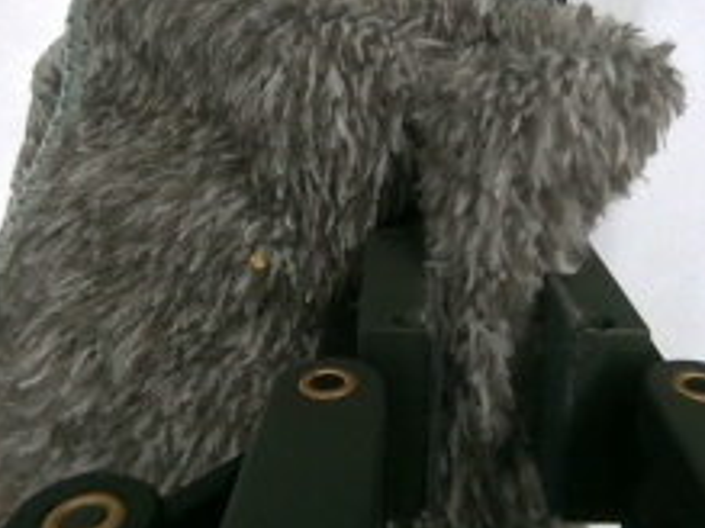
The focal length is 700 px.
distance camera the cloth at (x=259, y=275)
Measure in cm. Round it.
10 centimeters

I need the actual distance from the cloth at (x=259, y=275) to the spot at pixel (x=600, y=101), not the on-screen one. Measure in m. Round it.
0.05 meters

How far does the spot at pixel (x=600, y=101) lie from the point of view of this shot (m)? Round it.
0.08 meters

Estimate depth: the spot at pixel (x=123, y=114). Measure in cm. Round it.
11 centimeters

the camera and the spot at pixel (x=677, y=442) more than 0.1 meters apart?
no

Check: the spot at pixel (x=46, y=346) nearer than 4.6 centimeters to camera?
no

